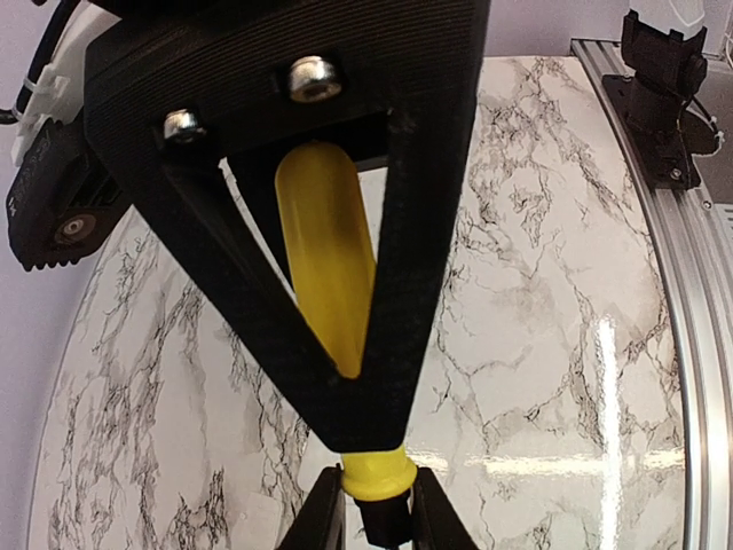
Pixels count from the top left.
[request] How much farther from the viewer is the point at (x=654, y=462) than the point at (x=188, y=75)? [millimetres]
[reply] 172
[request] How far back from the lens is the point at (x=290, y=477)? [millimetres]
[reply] 283
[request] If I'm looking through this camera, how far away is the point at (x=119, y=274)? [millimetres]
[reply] 458
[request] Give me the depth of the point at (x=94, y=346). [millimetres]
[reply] 409
